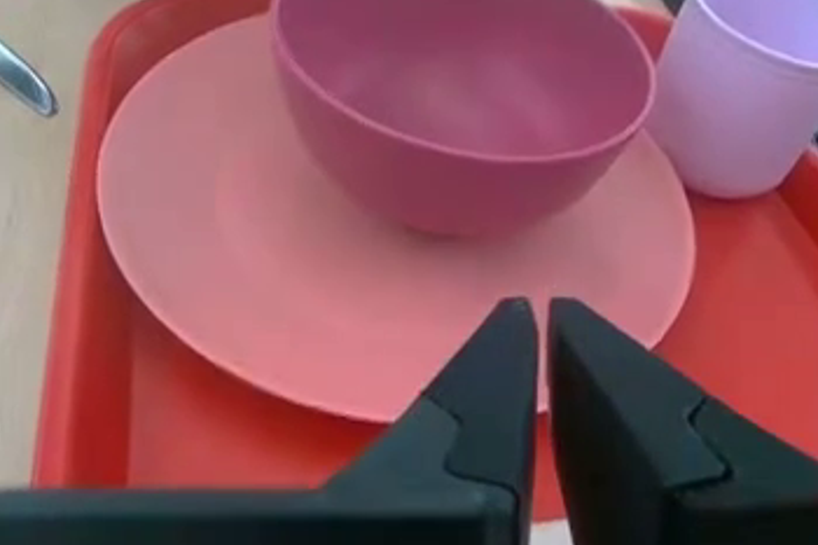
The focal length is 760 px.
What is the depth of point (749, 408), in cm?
30.0
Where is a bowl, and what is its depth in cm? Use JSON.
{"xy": [468, 76], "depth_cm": 37.3}
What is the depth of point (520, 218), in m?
0.29
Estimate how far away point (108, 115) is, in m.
0.31
